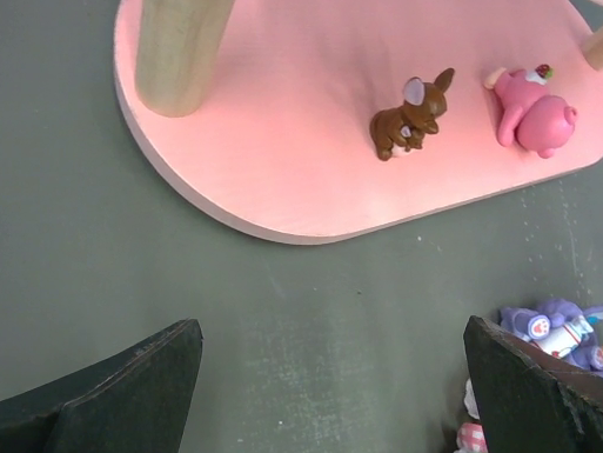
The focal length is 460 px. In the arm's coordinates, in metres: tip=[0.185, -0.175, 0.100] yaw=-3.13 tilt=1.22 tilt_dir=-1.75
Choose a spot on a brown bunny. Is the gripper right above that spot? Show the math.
Brown bunny: at (399, 128)
Going straight down, the gripper lands at: (251, 360)
Gap right in the picture ≈ 0.058 m
Gap up in the picture ≈ 0.116 m
Picture right, in the arm's axes = (cos(yaw), sin(yaw)) = (cos(-3.13), sin(-3.13)) = (-1.000, -0.012)
Picture up, in the arm's axes = (-sin(yaw), cos(yaw)) = (0.012, -1.000)
Move = gap right × picture right + gap up × picture up = 0.058 × (-1.000, -0.012) + 0.116 × (0.012, -1.000) = (-0.057, -0.117) m
New position = tip + move = (0.185, -0.175) + (-0.057, -0.117) = (0.128, -0.292) m
Length of the move = √((-0.057)² + (-0.117)²) = 0.130 m
Lined up (within 0.02 m)? 0.130 ≥ 0.02, so no
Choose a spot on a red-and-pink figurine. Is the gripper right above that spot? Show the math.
Red-and-pink figurine: at (537, 120)
Going straight down, the gripper lands at: (251, 360)
Gap right in the picture ≈ 0.162 m
Gap up in the picture ≈ 0.151 m
Picture right, in the arm's axes = (cos(yaw), sin(yaw)) = (cos(-3.13), sin(-3.13)) = (-1.000, -0.012)
Picture up, in the arm's axes = (-sin(yaw), cos(yaw)) = (0.012, -1.000)
Move = gap right × picture right + gap up × picture up = 0.162 × (-1.000, -0.012) + 0.151 × (0.012, -1.000) = (-0.160, -0.153) m
New position = tip + move = (0.185, -0.175) + (-0.160, -0.153) = (0.025, -0.328) m
Length of the move = √((-0.160)² + (-0.153)²) = 0.221 m
Lined up (within 0.02 m)? 0.221 ≥ 0.02, so no
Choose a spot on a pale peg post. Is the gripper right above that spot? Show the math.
Pale peg post: at (185, 20)
Going straight down, the gripper lands at: (251, 360)
Gap right in the picture ≈ -0.056 m
Gap up in the picture ≈ 0.100 m
Picture right, in the arm's axes = (cos(yaw), sin(yaw)) = (cos(-3.13), sin(-3.13)) = (-1.000, -0.012)
Picture up, in the arm's axes = (-sin(yaw), cos(yaw)) = (0.012, -1.000)
Move = gap right × picture right + gap up × picture up = -0.056 × (-1.000, -0.012) + 0.100 × (0.012, -1.000) = (0.057, -0.099) m
New position = tip + move = (0.185, -0.175) + (0.057, -0.099) = (0.242, -0.274) m
Length of the move = √(0.057² + (-0.099)²) = 0.114 m
Lined up (within 0.02 m)? 0.114 ≥ 0.02, so no
